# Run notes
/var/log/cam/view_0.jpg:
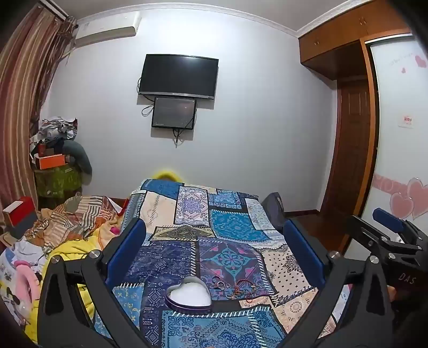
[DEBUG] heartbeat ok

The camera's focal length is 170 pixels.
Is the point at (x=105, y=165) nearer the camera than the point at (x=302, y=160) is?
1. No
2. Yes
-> 2. Yes
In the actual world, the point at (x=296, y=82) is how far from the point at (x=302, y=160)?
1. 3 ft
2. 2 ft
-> 1. 3 ft
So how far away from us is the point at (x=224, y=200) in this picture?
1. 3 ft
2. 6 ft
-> 1. 3 ft
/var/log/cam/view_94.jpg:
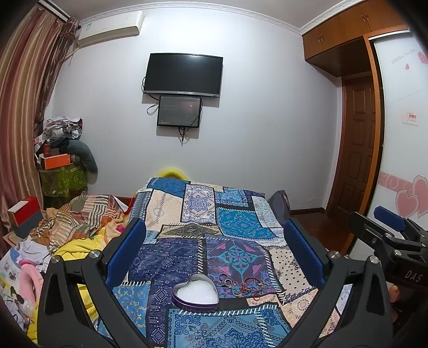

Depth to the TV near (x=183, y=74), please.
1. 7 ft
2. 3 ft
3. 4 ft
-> 3. 4 ft
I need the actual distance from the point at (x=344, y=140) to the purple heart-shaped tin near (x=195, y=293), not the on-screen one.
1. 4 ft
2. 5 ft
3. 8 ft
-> 3. 8 ft
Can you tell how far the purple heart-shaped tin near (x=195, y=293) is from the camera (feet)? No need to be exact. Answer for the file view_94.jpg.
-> 1 ft.
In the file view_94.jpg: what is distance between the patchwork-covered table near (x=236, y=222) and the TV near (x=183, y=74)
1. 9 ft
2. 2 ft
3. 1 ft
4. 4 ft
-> 4. 4 ft
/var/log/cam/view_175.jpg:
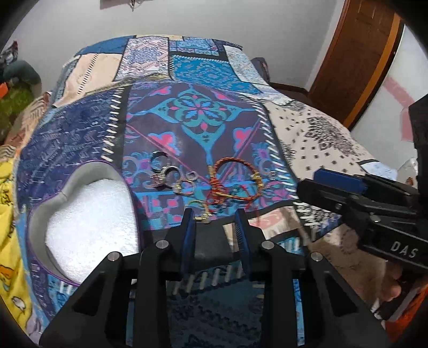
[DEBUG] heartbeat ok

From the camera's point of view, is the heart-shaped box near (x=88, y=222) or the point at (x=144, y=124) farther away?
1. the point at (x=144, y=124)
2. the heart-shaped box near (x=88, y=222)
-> 1. the point at (x=144, y=124)
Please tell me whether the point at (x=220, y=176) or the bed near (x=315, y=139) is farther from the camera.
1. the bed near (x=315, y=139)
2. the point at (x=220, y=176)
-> 1. the bed near (x=315, y=139)
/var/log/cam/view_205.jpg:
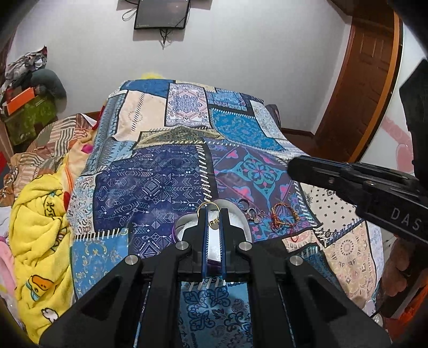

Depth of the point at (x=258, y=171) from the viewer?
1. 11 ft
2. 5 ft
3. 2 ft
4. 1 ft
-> 4. 1 ft
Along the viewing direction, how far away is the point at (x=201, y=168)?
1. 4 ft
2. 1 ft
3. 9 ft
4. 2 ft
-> 2. 1 ft
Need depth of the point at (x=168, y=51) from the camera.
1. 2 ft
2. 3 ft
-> 2. 3 ft
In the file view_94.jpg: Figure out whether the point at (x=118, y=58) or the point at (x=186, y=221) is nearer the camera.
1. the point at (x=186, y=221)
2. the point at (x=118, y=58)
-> 1. the point at (x=186, y=221)
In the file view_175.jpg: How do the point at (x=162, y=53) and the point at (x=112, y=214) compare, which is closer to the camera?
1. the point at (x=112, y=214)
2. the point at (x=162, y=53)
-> 1. the point at (x=112, y=214)
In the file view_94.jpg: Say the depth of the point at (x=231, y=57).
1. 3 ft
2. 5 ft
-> 2. 5 ft
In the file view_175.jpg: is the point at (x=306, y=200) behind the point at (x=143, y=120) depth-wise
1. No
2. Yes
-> 1. No
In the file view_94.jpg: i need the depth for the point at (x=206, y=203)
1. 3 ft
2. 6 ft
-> 1. 3 ft
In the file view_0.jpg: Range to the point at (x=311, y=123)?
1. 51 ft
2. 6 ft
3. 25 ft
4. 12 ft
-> 2. 6 ft
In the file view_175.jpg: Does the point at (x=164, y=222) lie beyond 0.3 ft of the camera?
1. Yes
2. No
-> 1. Yes
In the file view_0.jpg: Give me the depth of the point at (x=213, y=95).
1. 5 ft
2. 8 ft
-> 1. 5 ft
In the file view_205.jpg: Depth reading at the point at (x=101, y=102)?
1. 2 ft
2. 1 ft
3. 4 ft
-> 3. 4 ft
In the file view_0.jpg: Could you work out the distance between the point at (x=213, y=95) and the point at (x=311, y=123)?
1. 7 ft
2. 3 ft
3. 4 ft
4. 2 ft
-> 3. 4 ft
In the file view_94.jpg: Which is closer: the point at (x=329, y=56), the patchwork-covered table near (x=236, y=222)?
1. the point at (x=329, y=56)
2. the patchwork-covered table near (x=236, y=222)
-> 2. the patchwork-covered table near (x=236, y=222)
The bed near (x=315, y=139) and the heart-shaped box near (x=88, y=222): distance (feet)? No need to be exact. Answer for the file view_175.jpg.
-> 1 ft.
